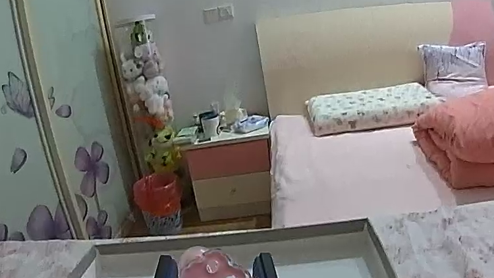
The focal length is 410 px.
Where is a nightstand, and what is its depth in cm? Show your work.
Location: (229, 166)
Edges: (223, 132), (234, 217)
Apparent size = √((234 - 223)² + (217 - 132)²) = 86 px
Real size ≈ 47.3 cm
Depth = focal length × real size / apparent size = 410 × 47.3 / 86 = 225.5 cm
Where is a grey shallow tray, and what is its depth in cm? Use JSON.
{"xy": [335, 265], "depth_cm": 40.7}
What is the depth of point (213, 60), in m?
2.334
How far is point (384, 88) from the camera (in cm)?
207.0
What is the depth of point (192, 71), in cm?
237.0
